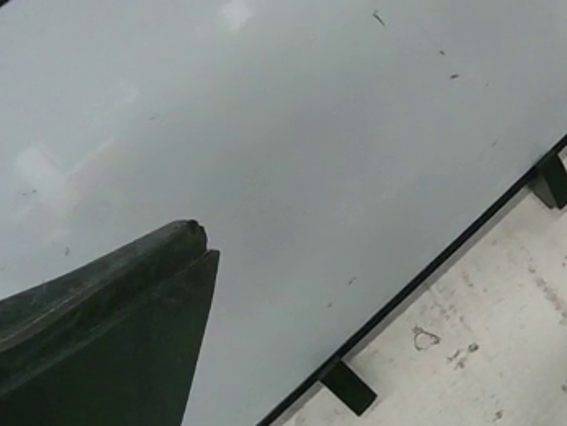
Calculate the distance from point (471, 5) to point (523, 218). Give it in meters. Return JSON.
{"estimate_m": 0.131}
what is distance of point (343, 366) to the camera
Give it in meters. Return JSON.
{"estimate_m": 0.329}
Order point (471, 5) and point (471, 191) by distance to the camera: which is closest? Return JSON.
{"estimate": "point (471, 5)"}
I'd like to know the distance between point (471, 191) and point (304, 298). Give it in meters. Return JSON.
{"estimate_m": 0.092}
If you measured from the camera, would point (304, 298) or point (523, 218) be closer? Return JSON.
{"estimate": "point (304, 298)"}
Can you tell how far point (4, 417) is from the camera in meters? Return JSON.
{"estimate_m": 0.089}
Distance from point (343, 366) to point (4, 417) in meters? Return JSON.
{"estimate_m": 0.252}
